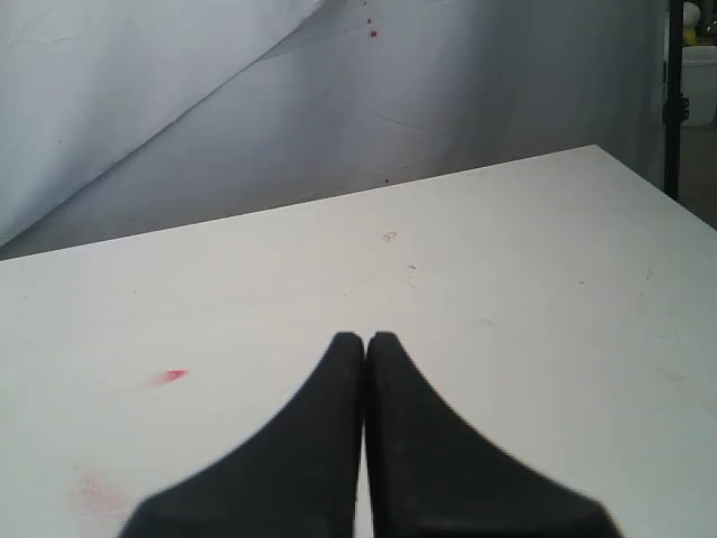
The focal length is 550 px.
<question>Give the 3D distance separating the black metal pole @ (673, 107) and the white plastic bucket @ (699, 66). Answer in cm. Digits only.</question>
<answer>218.2</answer>
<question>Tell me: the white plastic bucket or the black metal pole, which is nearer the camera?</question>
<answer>black metal pole</answer>
